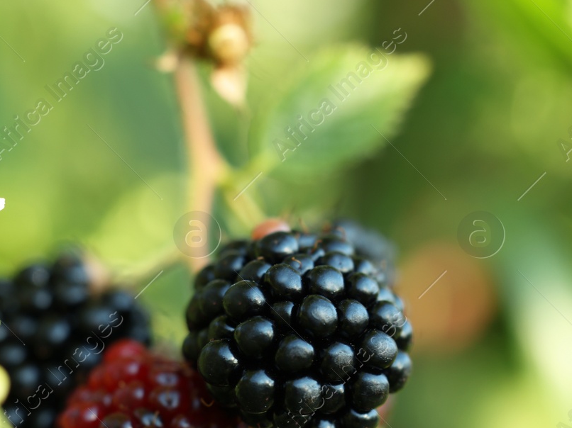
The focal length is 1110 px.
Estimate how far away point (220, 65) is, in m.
0.121
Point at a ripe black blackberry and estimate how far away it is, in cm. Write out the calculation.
Location: (299, 336)
Endpoints: (203, 268), (385, 397)
Span in the image = √((385 - 203)² + (397 - 268)²) = 223 px
Physical span ≈ 1.9 cm
Depth = focal length · physical span / span in the image = 1110 · 1.9 / 223 = 9.5 cm
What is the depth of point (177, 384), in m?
0.102
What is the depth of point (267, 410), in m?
0.096
